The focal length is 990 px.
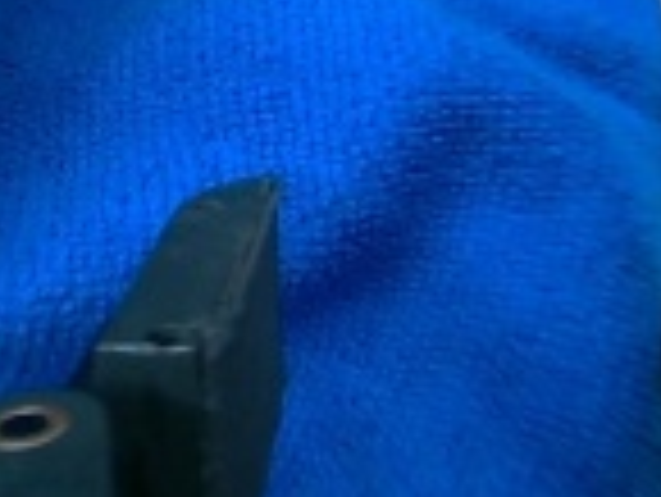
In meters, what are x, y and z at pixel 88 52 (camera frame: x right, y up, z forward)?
(-0.036, 0.030, 0.150)

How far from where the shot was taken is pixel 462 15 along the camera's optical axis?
0.152m

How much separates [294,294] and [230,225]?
3.5cm

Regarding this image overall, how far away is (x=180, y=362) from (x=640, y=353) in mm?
62

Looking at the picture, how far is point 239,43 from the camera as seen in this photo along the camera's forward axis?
0.148 m

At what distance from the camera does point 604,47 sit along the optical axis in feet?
0.488

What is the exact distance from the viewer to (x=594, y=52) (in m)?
0.149

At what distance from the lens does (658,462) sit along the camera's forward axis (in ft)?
0.345

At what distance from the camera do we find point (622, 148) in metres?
0.135

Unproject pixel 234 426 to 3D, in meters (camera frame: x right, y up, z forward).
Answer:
(-0.007, -0.013, 0.077)

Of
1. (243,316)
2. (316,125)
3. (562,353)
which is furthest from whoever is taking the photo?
(316,125)

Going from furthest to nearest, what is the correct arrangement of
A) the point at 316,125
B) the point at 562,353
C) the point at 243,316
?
1. the point at 316,125
2. the point at 562,353
3. the point at 243,316

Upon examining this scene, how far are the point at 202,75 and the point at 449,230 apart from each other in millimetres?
45

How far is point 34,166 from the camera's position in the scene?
0.464 feet

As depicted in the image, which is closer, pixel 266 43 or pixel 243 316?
pixel 243 316

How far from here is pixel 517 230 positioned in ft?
0.415

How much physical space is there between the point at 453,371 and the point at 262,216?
1.42 inches

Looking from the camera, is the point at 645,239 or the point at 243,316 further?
the point at 645,239

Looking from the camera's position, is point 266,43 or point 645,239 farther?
point 266,43

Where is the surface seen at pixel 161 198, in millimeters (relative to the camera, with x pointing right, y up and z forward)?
(-21, 6, 126)

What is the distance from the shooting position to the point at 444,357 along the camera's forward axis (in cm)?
11.8

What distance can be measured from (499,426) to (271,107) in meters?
0.058

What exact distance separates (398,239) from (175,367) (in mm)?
61
